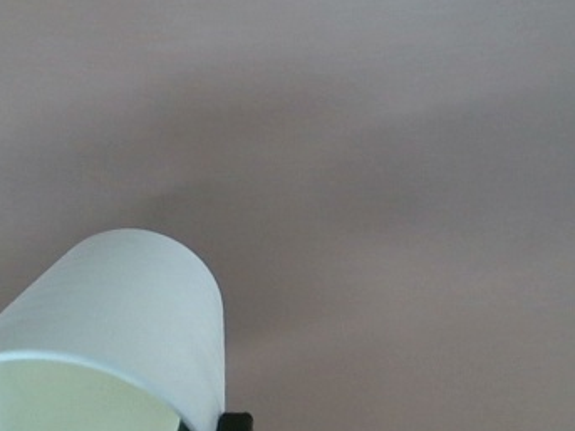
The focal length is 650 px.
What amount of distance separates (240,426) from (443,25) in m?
0.226

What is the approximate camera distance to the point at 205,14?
0.310 metres

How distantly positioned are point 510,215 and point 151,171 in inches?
7.21

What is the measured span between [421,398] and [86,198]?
0.691 ft

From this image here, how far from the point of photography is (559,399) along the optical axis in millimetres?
356

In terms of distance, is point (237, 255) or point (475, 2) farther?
point (237, 255)

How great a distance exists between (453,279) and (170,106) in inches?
6.69

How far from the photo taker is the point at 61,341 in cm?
13.6

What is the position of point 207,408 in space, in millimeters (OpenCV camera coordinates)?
(-19, 44, 148)

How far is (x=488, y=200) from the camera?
32.9 centimetres

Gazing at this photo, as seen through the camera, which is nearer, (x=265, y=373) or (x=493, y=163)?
(x=493, y=163)

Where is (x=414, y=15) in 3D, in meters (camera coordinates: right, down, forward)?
(0.060, -0.094, 0.307)

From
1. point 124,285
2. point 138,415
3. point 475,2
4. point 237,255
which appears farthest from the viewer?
point 237,255

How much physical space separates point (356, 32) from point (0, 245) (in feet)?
0.713

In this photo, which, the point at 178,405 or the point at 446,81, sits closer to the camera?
the point at 178,405

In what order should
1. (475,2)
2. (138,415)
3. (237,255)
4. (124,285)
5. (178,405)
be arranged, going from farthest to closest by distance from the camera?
(237,255) > (475,2) > (138,415) > (124,285) > (178,405)

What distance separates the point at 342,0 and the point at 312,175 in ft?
0.279

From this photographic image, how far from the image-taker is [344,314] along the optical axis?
1.141 ft

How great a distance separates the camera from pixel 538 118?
318 millimetres

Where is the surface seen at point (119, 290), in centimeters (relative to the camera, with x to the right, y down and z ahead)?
(-4.3, 1.9, 16.3)

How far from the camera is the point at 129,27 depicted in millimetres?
312

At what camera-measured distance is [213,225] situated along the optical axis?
337 mm

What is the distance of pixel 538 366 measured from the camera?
0.351m
